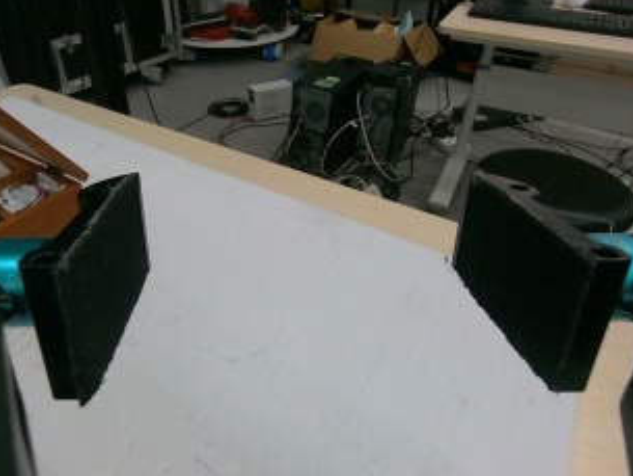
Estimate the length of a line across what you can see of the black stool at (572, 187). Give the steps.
True size: about 28.0 cm
Opposite edges: (511, 150), (631, 223)
Apparent size = sqrt((631 - 511)^2 + (223 - 150)^2) = 140 px
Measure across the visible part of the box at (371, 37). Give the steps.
True size: about 66.5 cm
Opposite edges: (317, 35), (437, 40)
Apparent size = sqrt((437 - 317)^2 + (40 - 35)^2) = 120 px
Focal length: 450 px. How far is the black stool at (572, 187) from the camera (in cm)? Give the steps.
Distance from the camera = focal length * true size / apparent size = 450 * 28.0 / 140 = 90.0 cm
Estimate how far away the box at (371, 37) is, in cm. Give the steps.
Distance from the camera = focal length * true size / apparent size = 450 * 66.5 / 120 = 249.4 cm
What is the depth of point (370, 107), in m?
1.72
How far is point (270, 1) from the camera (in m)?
2.94
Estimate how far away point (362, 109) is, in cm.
174.9
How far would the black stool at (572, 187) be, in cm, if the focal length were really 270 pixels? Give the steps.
Distance from the camera = focal length * true size / apparent size = 270 * 28.0 / 140 = 54.0 cm
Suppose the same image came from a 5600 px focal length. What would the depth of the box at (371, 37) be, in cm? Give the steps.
Distance from the camera = focal length * true size / apparent size = 5600 * 66.5 / 120 = 3103.3 cm
